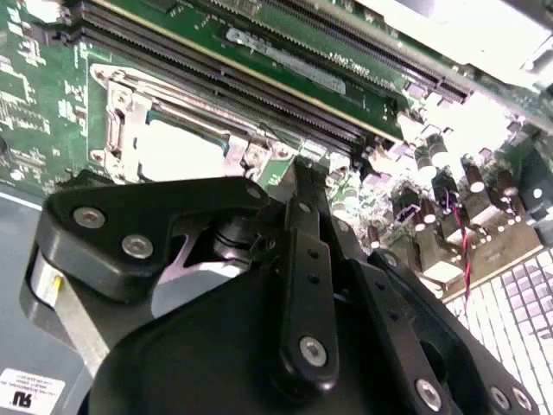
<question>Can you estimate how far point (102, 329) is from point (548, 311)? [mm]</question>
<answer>distance from point (548, 311) to point (102, 329) is roughly 272 mm</answer>
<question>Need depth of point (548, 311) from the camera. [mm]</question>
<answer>Point (548, 311) appears at a camera distance of 226 mm.</answer>
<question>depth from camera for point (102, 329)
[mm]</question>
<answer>From where the picture was taken, point (102, 329) is about 65 mm away.</answer>
